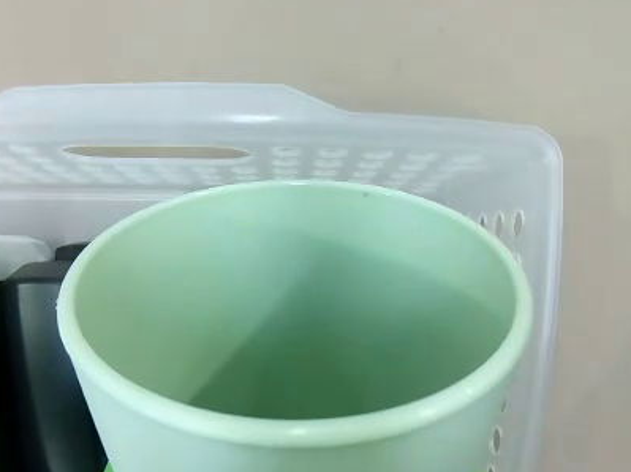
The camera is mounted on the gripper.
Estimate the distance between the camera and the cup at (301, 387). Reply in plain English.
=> From where the picture was taken, the cup at (301, 387) is about 13.1 centimetres away.
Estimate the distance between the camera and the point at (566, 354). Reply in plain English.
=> From where the picture was taken, the point at (566, 354) is about 19.5 centimetres away.
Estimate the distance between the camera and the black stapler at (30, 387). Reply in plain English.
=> From where the picture was taken, the black stapler at (30, 387) is about 13.5 centimetres away.
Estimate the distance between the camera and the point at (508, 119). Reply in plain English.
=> From where the picture was taken, the point at (508, 119) is about 19.8 centimetres away.
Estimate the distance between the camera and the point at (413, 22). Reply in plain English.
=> From where the picture was taken, the point at (413, 22) is about 20.2 centimetres away.
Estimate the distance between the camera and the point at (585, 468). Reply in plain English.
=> From where the picture was taken, the point at (585, 468) is about 19.2 centimetres away.
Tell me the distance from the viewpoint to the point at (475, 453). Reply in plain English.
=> From the viewpoint of this photo, the point at (475, 453) is 7.8 centimetres away.
